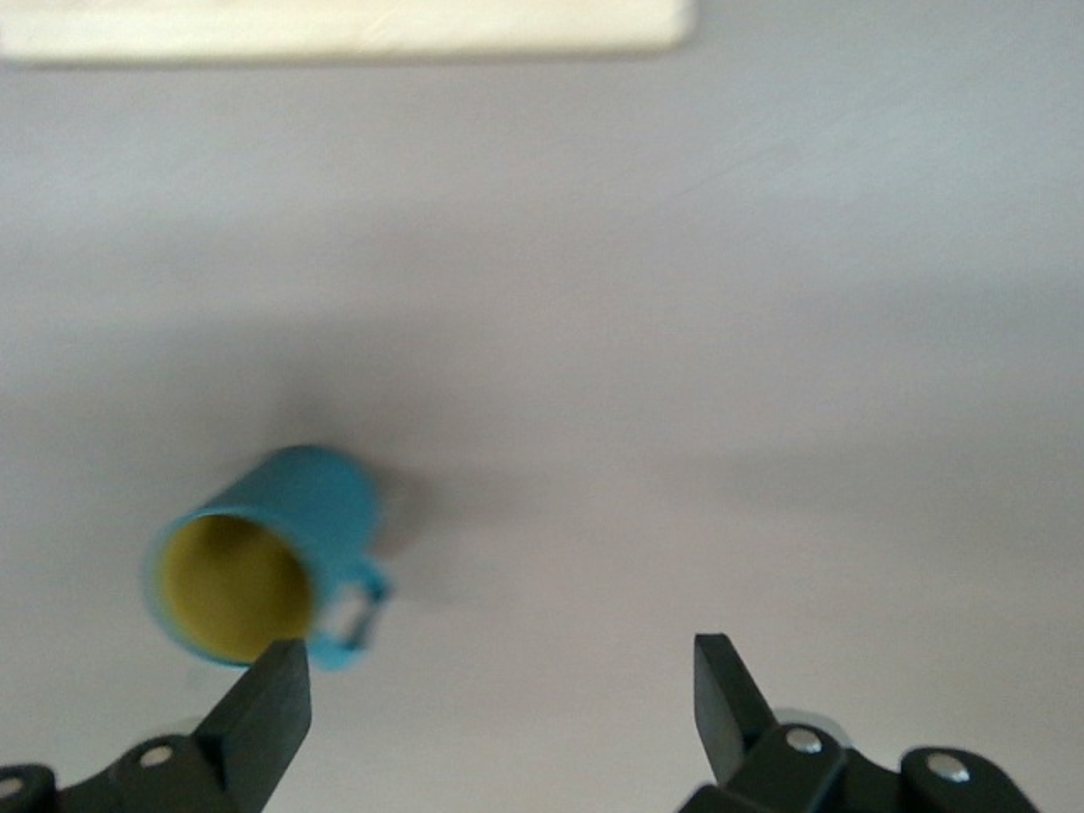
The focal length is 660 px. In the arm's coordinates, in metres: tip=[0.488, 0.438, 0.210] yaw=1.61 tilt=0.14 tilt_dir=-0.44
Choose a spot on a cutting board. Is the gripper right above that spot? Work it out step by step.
Cutting board: pixel (107, 33)
Going straight down, the gripper lands at: (546, 430)
Offset right in the picture ≈ -0.209 m
Offset up in the picture ≈ 0.201 m
Picture right, in the arm's axes = (cos(yaw), sin(yaw)) = (cos(1.61), sin(1.61)) = (-0.039, 0.999)
Picture up, in the arm's axes = (-sin(yaw), cos(yaw)) = (-0.999, -0.039)
Move = offset right × picture right + offset up × picture up = -0.209 × (-0.039, 0.999) + 0.201 × (-0.999, -0.039) = (-0.193, -0.217) m
Target = tip + move = (0.488, 0.438) + (-0.193, -0.217) = (0.295, 0.221) m
Distance to move = √((-0.193)² + (-0.217)²) = 0.290 m
Lined up (within 0.02 m)? 0.290 ≥ 0.02, so no
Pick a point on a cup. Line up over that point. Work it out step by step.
Cup: pixel (292, 571)
Going straight down, the gripper lands at: (546, 430)
Offset right in the picture ≈ -0.133 m
Offset up in the picture ≈ -0.067 m
Picture right, in the arm's axes = (cos(yaw), sin(yaw)) = (cos(1.61), sin(1.61)) = (-0.039, 0.999)
Picture up, in the arm's axes = (-sin(yaw), cos(yaw)) = (-0.999, -0.039)
Move = offset right × picture right + offset up × picture up = -0.133 × (-0.039, 0.999) + (-0.067) × (-0.999, -0.039) = (0.072, -0.130) m
Target = tip + move = (0.488, 0.438) + (0.072, -0.130) = (0.560, 0.308) m
Distance to move = √(0.072² + (-0.130)²) = 0.149 m
Lined up before moving (within 0.02 m)? 0.149 ≥ 0.02, so no
